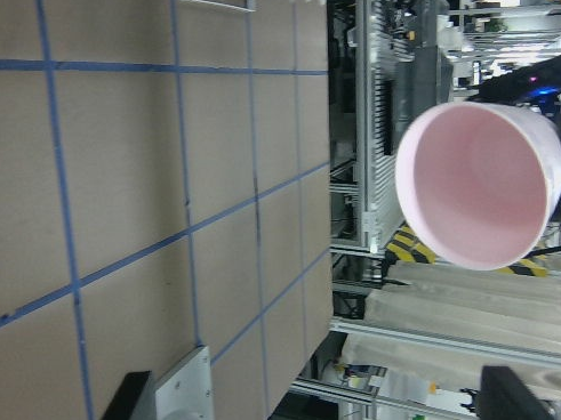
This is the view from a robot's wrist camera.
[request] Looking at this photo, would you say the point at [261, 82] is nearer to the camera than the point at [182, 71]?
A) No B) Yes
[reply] A
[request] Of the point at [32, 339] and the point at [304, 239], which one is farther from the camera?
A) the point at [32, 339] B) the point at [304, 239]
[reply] B
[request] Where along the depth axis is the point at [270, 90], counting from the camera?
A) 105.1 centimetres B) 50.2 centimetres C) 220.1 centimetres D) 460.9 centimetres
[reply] A
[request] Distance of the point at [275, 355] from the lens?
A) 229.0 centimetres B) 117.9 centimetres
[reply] B
